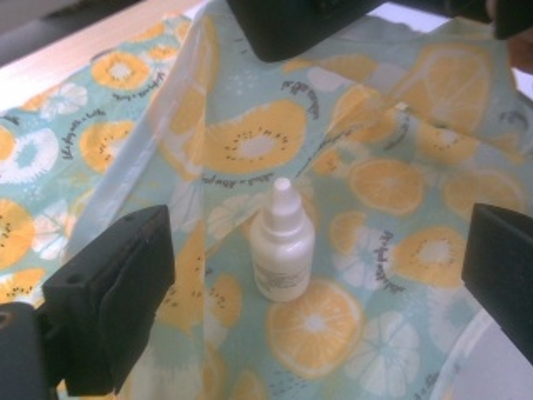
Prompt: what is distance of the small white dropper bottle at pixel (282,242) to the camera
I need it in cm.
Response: 15.7 cm

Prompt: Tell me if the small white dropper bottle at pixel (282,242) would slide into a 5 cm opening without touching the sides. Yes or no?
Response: Yes

